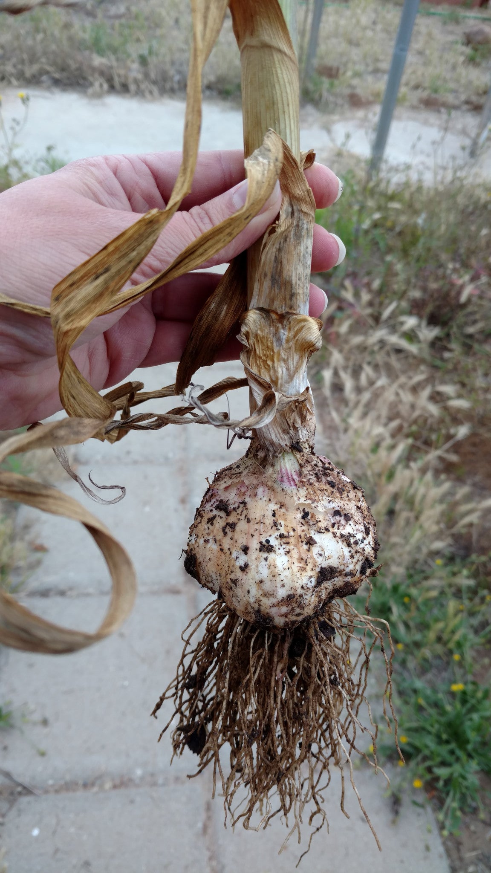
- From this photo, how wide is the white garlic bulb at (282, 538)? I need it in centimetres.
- 6.2 centimetres or so.
